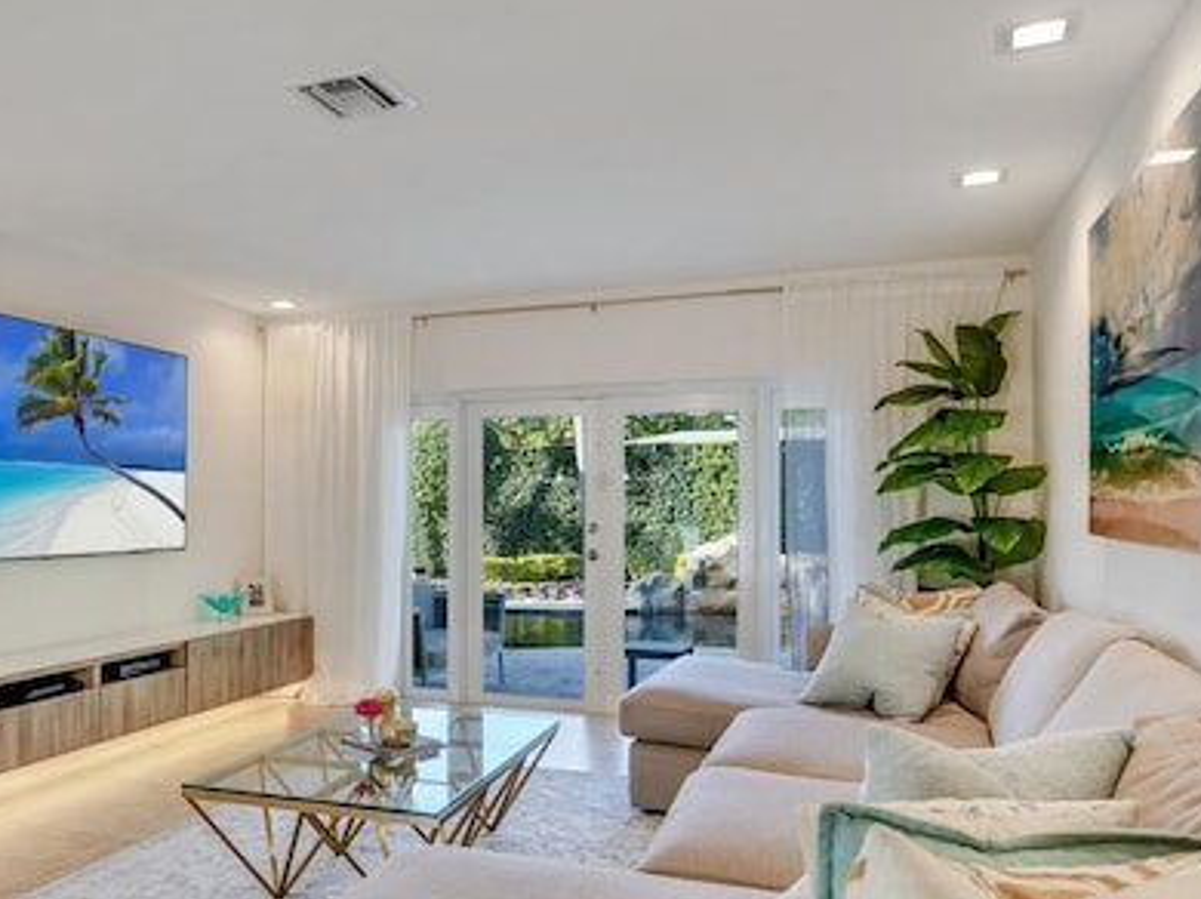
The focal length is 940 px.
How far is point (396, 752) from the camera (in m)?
3.05
